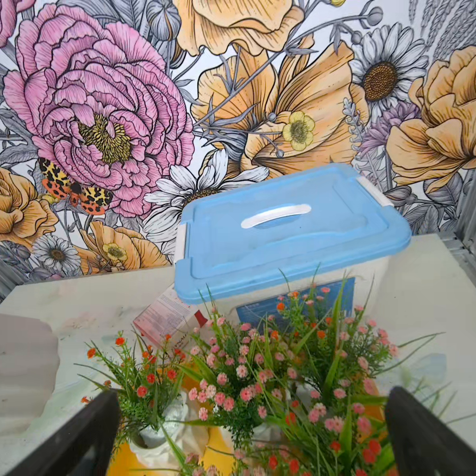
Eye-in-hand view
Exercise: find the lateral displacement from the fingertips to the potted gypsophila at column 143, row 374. left 13.0 centimeters
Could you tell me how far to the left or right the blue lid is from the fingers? right 6.0 centimeters
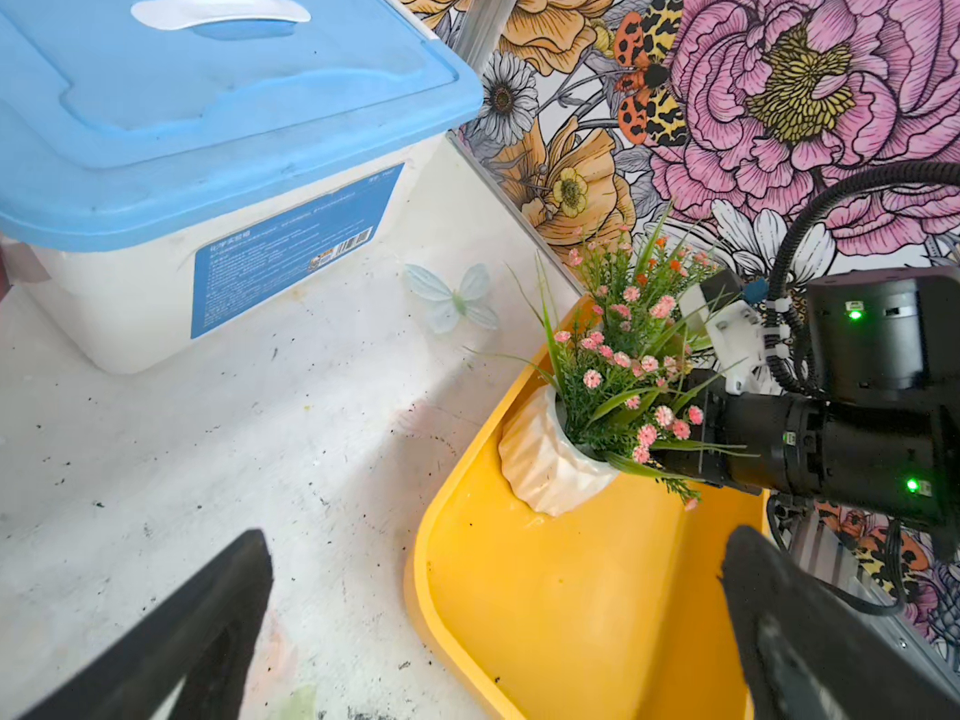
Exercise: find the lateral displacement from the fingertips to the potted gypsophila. right 7.5 centimeters
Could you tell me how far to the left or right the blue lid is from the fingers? left 17.4 centimeters
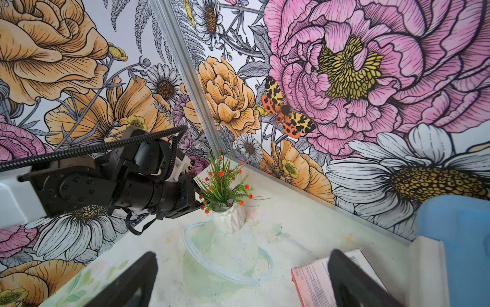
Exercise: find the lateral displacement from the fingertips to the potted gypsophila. left 4.8 centimeters
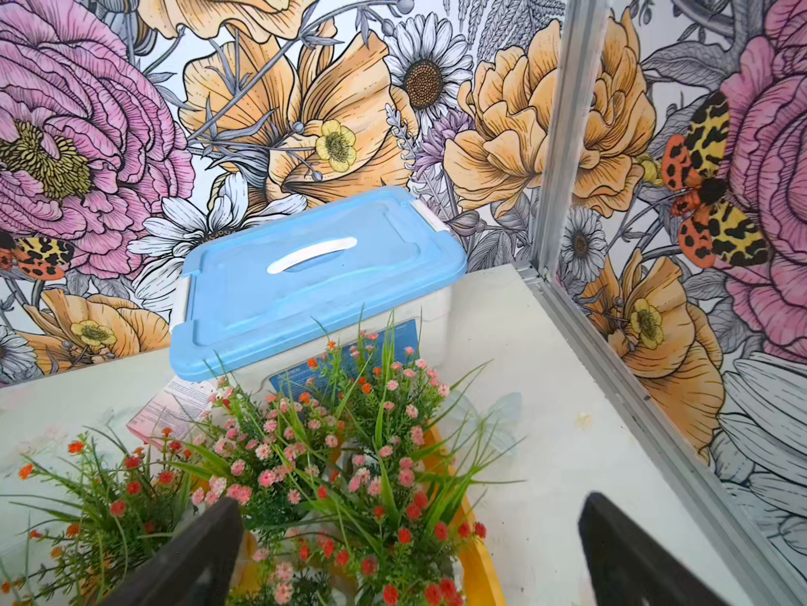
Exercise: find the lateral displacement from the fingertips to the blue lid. left 5.0 centimeters
